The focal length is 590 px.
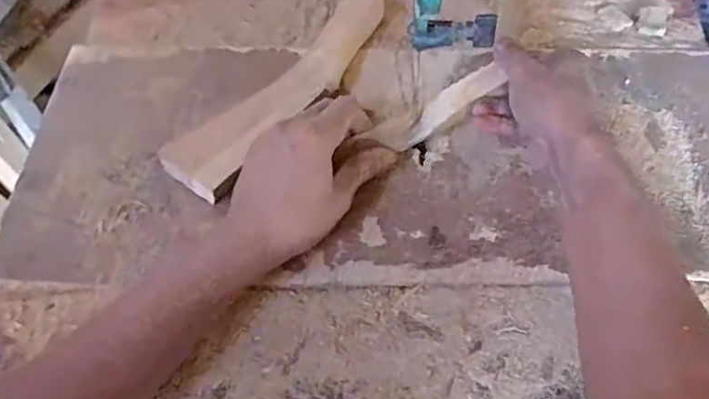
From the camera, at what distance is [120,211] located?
1.564ft

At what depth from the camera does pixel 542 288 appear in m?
0.427

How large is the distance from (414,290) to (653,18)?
377mm

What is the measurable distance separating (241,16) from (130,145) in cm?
17.5

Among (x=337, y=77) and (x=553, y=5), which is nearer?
(x=337, y=77)

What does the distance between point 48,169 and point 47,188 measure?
0.057 ft

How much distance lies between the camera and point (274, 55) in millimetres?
549

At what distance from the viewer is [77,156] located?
50.4 centimetres

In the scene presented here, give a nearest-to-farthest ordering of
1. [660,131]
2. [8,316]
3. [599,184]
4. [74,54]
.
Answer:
[599,184]
[8,316]
[660,131]
[74,54]

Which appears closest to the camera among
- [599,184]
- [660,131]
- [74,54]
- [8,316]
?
[599,184]

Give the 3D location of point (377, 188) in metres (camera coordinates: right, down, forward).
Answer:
(0.020, -0.008, 0.475)

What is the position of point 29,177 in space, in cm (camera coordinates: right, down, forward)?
(-25.1, -1.7, 49.2)

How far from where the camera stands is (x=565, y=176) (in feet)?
1.290

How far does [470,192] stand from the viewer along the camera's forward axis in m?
0.470

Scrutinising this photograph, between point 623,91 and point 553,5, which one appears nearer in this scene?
point 623,91

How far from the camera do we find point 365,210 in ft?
1.522

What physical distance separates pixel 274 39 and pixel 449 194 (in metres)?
0.236

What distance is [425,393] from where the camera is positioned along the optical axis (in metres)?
0.399

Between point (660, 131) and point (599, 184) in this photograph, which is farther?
point (660, 131)

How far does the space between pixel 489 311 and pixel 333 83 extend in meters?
0.236

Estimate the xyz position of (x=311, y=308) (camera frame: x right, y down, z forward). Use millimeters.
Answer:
(-30, 80, 433)

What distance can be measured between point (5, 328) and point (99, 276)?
0.066m

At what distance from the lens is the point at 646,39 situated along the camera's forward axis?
21.49 inches
